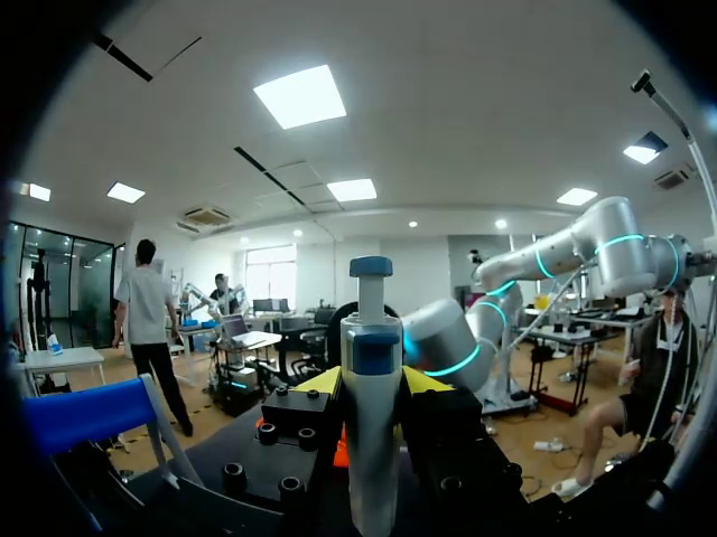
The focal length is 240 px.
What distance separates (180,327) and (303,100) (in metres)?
3.134

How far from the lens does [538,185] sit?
8.702 feet

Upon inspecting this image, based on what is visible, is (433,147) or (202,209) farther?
(202,209)

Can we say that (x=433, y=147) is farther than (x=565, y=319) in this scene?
No

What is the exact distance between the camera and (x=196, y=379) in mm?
2439

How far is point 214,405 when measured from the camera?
1874mm

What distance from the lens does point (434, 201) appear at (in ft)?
11.973

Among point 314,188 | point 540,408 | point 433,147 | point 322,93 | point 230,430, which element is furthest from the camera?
point 314,188

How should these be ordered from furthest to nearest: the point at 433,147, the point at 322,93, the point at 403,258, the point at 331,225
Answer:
1. the point at 403,258
2. the point at 331,225
3. the point at 433,147
4. the point at 322,93

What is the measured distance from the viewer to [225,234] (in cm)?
416.9

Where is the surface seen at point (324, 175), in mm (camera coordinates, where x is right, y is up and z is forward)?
(-563, 1300, 2706)

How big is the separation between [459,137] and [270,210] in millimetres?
3105

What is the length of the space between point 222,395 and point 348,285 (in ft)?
12.354

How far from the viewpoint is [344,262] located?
17.924ft

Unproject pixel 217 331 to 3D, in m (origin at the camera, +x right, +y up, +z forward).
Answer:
(-1.943, -0.662, 2.548)

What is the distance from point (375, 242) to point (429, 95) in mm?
4070

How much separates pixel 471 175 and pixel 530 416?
286.2cm

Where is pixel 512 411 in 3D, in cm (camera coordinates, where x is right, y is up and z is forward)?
(135.1, -124.5, 170.5)

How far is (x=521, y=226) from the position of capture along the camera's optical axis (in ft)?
14.260

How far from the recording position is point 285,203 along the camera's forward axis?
11.254 feet

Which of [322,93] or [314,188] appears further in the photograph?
[314,188]

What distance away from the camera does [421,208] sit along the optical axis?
147.12 inches

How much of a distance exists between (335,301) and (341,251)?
3.855ft
